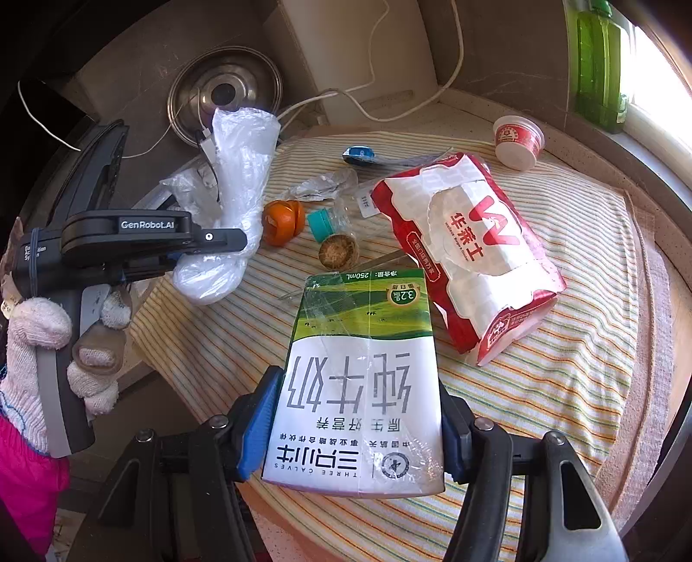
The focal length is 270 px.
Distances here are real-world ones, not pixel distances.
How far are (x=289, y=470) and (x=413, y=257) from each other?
14.3 centimetres

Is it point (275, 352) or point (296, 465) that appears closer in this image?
point (296, 465)

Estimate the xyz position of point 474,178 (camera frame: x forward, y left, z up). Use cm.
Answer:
(17.1, -9.6, 9.3)

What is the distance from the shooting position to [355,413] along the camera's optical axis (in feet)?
0.292

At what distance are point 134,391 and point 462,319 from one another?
0.529m

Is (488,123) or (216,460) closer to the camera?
(216,460)

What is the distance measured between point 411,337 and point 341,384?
3.3cm

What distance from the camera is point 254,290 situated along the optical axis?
26.3 cm

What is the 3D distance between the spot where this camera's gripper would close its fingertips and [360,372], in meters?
0.032

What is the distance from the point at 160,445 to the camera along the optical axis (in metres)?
0.061

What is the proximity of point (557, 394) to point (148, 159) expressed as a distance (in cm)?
90.8

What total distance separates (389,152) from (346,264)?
0.222m

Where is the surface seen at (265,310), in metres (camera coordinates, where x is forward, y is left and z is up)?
(0.244, 0.078, -0.010)

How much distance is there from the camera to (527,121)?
0.700 ft

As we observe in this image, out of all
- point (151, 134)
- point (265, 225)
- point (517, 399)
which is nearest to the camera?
point (517, 399)

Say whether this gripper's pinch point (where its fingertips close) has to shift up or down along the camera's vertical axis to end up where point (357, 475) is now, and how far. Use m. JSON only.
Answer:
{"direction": "down", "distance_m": 0.022}

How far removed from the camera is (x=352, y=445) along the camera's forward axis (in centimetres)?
8.2

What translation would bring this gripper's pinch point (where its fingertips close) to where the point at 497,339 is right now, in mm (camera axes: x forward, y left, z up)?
(15, -90, 12)

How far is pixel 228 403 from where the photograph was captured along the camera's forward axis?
0.668 feet

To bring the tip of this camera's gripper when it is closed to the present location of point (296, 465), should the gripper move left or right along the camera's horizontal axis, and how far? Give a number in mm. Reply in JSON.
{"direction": "left", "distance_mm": 19}

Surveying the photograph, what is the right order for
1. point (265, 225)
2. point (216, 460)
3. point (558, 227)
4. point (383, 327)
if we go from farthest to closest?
point (265, 225) → point (558, 227) → point (383, 327) → point (216, 460)

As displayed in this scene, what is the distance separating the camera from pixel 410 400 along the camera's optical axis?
88mm

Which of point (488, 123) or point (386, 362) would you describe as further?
point (488, 123)

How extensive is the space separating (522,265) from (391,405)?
0.133m

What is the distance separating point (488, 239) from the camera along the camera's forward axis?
159 mm

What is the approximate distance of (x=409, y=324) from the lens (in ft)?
0.349

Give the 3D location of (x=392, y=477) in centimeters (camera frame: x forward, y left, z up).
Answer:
(7.3, -1.4, -5.8)
